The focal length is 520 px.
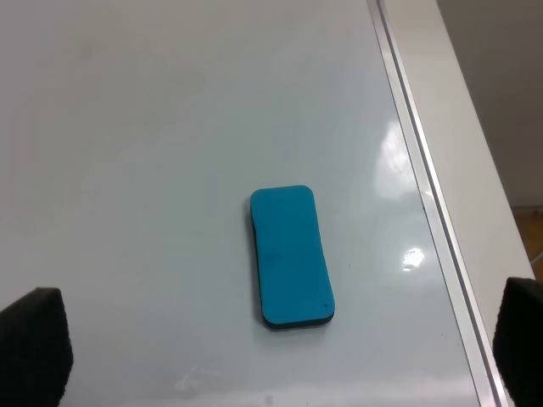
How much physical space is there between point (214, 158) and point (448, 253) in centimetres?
23.0

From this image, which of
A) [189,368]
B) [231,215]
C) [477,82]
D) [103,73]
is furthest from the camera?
[477,82]

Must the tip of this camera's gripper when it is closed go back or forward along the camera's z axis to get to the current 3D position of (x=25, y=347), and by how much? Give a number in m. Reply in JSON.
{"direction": "back", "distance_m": 0.023}

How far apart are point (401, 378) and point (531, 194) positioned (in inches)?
44.64

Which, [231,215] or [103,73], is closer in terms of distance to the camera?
[231,215]

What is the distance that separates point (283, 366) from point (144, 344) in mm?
104

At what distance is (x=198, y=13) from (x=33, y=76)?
20.7 centimetres

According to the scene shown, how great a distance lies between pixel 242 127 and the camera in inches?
20.59

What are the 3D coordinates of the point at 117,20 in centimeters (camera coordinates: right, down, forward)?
(-18.5, -21.8, 62.0)

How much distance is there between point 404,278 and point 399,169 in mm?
120

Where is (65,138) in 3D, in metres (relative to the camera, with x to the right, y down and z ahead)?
(-0.200, -0.063, 0.503)

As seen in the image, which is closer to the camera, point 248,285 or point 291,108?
point 248,285

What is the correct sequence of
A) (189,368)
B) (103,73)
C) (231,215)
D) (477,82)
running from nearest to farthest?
(189,368)
(231,215)
(103,73)
(477,82)

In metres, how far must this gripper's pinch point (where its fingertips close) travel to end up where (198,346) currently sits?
0.281

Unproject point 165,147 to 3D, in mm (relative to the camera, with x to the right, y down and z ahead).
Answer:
(-104, -55, 502)

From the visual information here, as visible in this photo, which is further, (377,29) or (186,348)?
(377,29)

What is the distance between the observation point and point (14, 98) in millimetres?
532

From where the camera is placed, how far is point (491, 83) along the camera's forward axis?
1.009 m

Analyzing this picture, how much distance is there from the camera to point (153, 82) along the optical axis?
55.7 centimetres

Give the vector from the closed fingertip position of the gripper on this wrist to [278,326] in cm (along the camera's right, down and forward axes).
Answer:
(0.2, 6.3, 27.2)

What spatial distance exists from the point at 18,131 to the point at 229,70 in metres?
0.224

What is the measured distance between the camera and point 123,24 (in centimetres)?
61.7

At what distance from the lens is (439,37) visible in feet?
2.070

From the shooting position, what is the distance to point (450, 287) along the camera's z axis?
1.397 ft

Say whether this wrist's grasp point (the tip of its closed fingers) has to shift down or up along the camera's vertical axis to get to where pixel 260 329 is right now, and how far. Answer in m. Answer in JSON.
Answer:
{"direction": "down", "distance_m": 0.066}

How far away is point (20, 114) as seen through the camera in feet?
1.702

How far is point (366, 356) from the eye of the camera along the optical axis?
1.264 ft
